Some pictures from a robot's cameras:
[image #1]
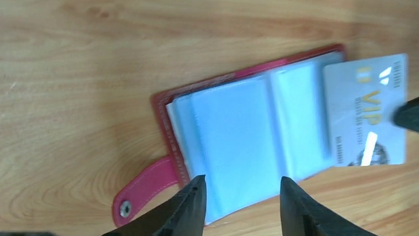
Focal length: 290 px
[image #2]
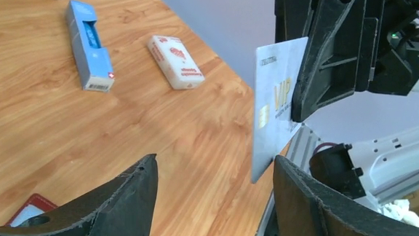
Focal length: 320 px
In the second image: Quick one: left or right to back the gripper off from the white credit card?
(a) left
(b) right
(a)
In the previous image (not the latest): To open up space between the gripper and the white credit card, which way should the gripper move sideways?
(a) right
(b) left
(b)
